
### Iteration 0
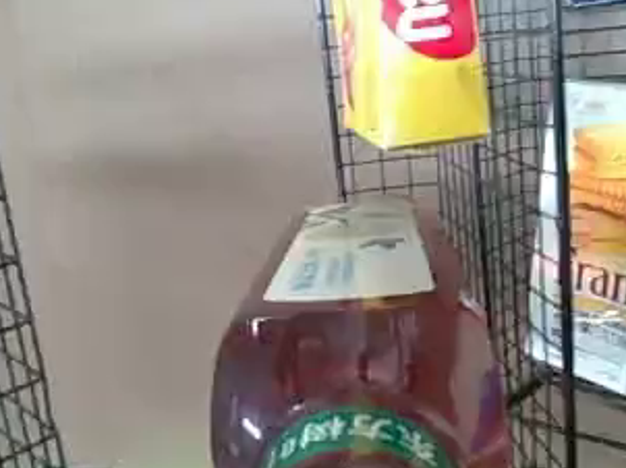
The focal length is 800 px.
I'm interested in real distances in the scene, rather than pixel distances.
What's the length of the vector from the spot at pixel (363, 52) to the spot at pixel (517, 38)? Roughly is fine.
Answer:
9 in
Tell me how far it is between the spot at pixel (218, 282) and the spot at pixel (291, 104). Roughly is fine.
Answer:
8 in
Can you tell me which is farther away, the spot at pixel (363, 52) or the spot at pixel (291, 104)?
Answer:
The spot at pixel (291, 104)
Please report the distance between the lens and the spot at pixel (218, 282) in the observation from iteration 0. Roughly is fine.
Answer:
29 in
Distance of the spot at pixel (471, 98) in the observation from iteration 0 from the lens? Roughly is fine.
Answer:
10 in

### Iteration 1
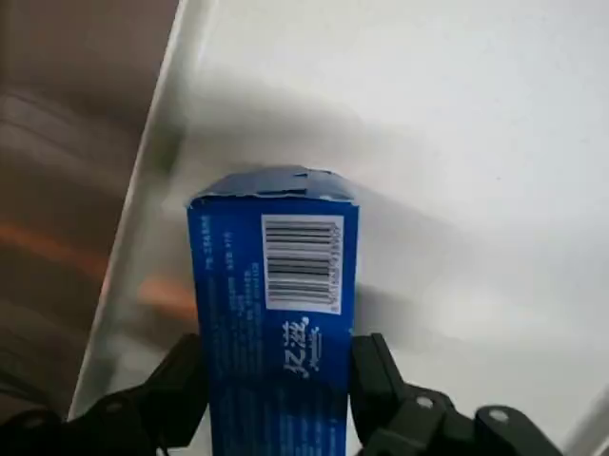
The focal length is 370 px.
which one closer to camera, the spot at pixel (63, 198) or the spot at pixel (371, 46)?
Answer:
The spot at pixel (371, 46)

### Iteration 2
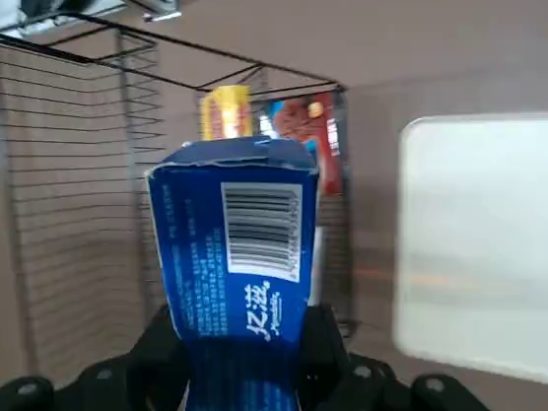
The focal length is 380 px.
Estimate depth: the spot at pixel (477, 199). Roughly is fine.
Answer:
22 in
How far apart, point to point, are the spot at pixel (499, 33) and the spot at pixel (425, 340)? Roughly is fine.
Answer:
19 in
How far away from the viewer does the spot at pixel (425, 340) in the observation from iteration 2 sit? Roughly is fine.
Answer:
24 in
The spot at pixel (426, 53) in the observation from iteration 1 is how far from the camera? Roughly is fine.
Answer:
6 in
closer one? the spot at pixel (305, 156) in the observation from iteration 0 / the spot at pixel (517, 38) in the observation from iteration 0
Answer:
The spot at pixel (517, 38) in the observation from iteration 0
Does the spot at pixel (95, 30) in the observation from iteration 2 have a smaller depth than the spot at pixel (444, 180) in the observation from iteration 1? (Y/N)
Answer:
N
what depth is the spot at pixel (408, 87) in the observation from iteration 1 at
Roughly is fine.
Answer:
6 in
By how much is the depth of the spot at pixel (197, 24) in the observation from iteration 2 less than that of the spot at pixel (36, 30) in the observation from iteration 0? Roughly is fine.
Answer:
6 in
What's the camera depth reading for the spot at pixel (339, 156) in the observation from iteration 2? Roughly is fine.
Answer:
25 in
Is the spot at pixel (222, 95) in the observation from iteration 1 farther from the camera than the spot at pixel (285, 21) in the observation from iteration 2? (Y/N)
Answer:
N
